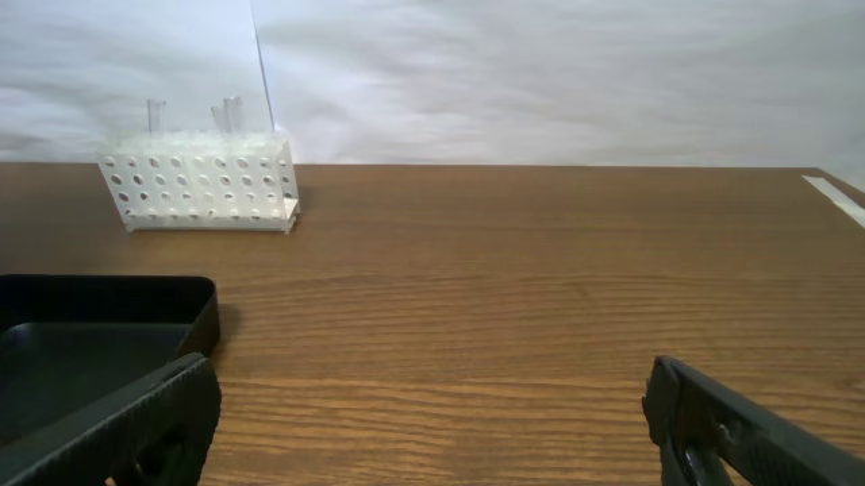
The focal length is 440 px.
<question>Should the hand be moved left or right to match up with the black tray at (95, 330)?</question>
<answer>Left.</answer>
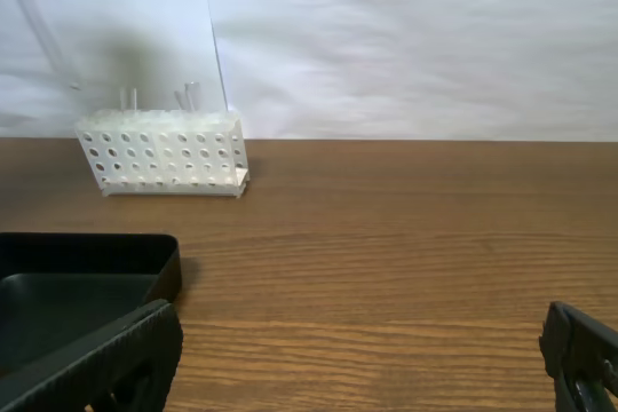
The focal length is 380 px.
<question>Should the hand be moved left or right to match up with the black tray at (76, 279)?</question>
<answer>Left.</answer>
